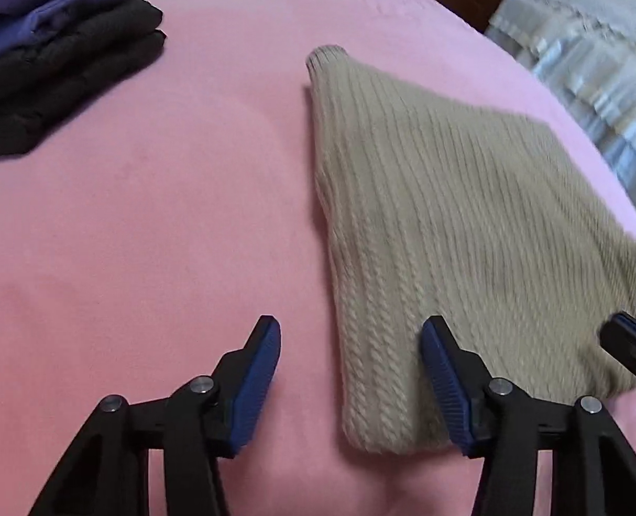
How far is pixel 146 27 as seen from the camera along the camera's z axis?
28.3 centimetres

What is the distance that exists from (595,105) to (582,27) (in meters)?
0.453

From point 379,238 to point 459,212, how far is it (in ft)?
0.177

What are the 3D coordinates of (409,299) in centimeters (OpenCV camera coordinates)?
(4.0, 1.9, 13.7)

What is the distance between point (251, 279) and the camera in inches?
7.27

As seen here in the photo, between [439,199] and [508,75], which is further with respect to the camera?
[508,75]

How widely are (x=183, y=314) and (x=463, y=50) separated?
725 mm

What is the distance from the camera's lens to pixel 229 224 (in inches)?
8.00

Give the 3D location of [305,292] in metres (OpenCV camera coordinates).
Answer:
(-0.007, 0.020, 0.185)

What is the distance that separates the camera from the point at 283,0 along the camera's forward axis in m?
0.595

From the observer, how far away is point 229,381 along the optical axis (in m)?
0.082

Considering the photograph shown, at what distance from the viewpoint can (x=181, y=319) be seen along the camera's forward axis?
0.538ft

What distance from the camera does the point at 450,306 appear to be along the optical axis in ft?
0.447

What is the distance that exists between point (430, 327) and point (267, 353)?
59 millimetres

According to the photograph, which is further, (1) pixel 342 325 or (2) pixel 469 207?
(2) pixel 469 207

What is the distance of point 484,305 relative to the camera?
14.1cm

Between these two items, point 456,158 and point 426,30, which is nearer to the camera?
point 456,158

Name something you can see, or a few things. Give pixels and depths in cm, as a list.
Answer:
- beige knitted sweater (453, 212): 16.6 cm
- pink bed (139, 228): 19.1 cm
